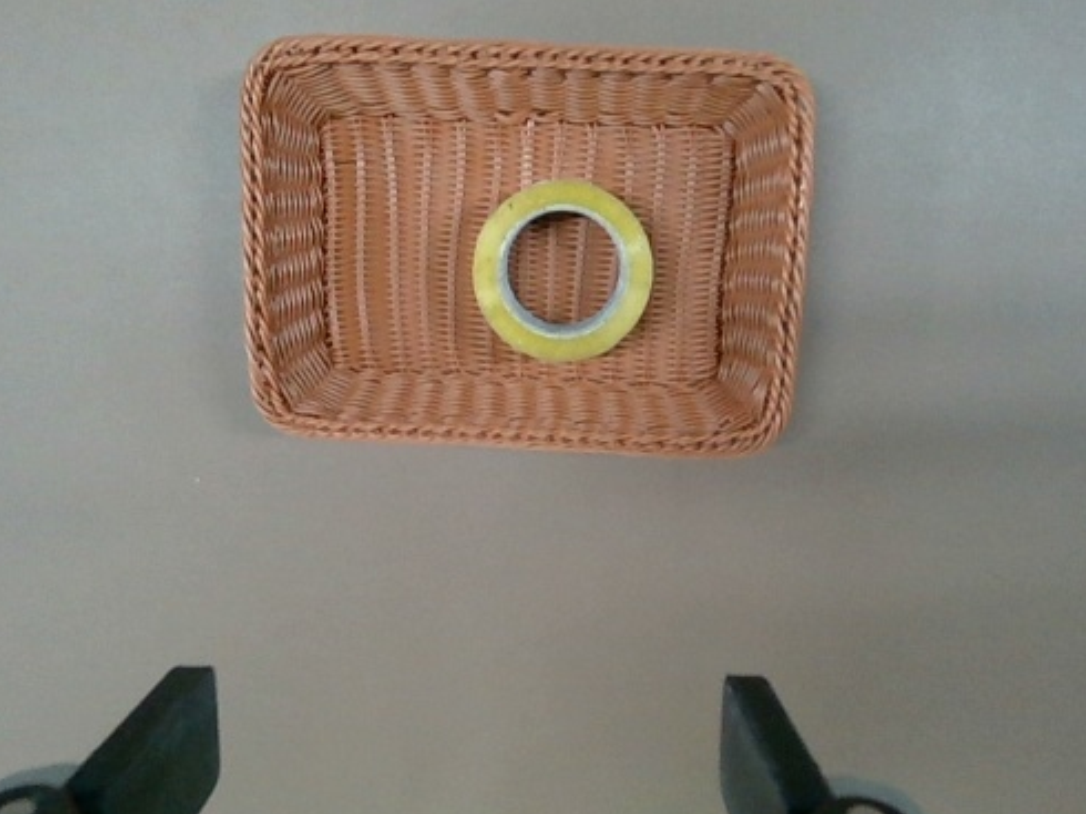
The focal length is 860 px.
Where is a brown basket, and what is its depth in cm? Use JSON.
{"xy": [382, 145], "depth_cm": 57.4}
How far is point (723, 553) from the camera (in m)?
0.622
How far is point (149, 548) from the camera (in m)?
0.635
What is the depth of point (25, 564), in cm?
64.1
